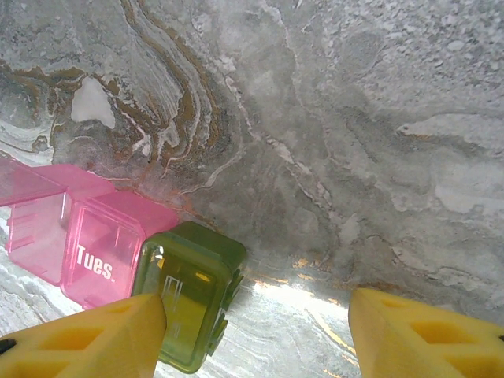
> To wedge a folded napkin into the gap between the cap seen at x=191, y=264 and the pink lid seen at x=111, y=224, which side of the pink lid should it go against, from the camera's view: right or left?
Right.
> A lid slides in horizontally and hides the pink lid only after hiding the cap seen at x=191, y=264. From which side of the image does it enter: right or left?
Right.
